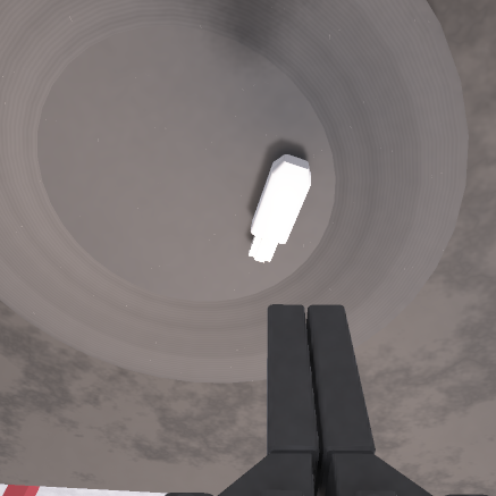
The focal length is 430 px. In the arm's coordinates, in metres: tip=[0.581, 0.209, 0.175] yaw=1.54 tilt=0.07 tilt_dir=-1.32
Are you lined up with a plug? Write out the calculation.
Plug: pixel (279, 206)
Going straight down, the gripper lands at: (302, 177)
Gap right in the image: about -0.010 m
Gap up in the image: about -0.014 m
Image right, in the arm's axes = (cos(yaw), sin(yaw)) = (cos(1.54), sin(1.54)) = (0.031, 1.000)
Image up, in the arm's axes = (-sin(yaw), cos(yaw)) = (-1.000, 0.031)
Move = gap right * image right + gap up * image up = -0.010 * (0.031, 1.000) + (-0.014) * (-1.000, 0.031) = (0.014, -0.010) m
New position = tip + move = (0.581, 0.209) + (0.014, -0.010) = (0.595, 0.199) m
Length of the move = sqrt(0.014^2 + (-0.010)^2) = 0.017 m
Lined up (within 0.02 m)? 0.017 < 0.02, so yes
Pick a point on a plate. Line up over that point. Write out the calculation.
Plate: pixel (173, 153)
Going straight down, the gripper lands at: (302, 177)
Gap right in the image: about -0.060 m
Gap up in the image: about 0.003 m
Image right, in the arm's axes = (cos(yaw), sin(yaw)) = (cos(1.54), sin(1.54)) = (0.031, 1.000)
Image up, in the arm's axes = (-sin(yaw), cos(yaw)) = (-1.000, 0.031)
Move = gap right * image right + gap up * image up = -0.060 * (0.031, 1.000) + 0.003 * (-1.000, 0.031) = (-0.005, -0.060) m
New position = tip + move = (0.581, 0.209) + (-0.005, -0.060) = (0.576, 0.149) m
Length of the move = sqrt((-0.005)^2 + (-0.060)^2) = 0.060 m
Lined up to begin with (within 0.02 m)? 0.060 >= 0.02, so no
